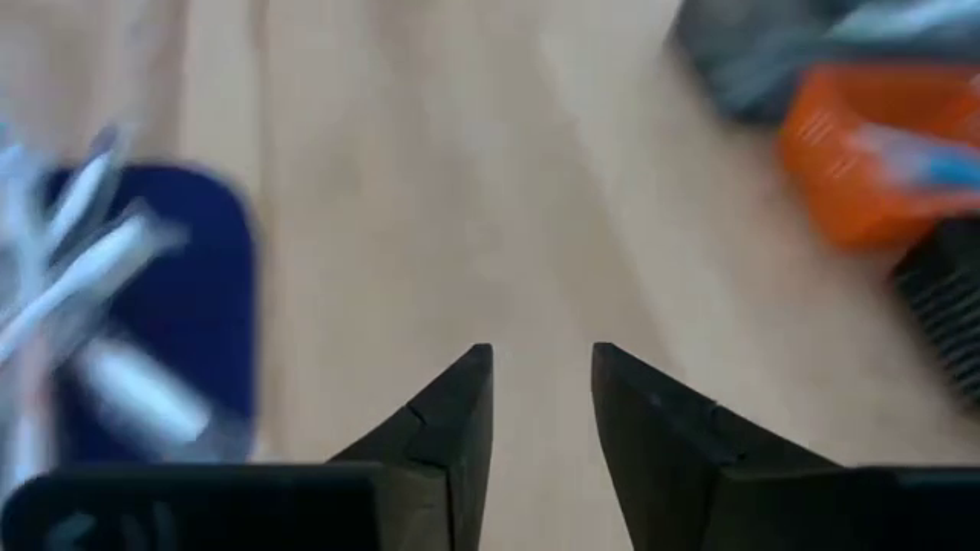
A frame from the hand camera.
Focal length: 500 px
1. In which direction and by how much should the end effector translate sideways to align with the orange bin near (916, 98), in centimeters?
Right by 28.5 centimeters
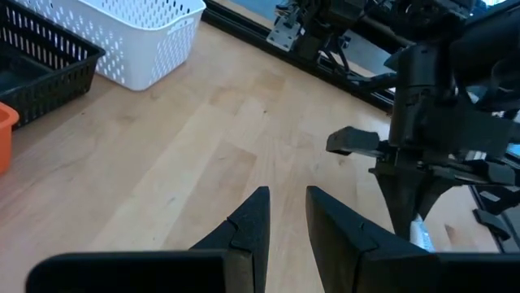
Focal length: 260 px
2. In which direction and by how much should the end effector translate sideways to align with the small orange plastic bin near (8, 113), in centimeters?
Left by 18.2 centimeters
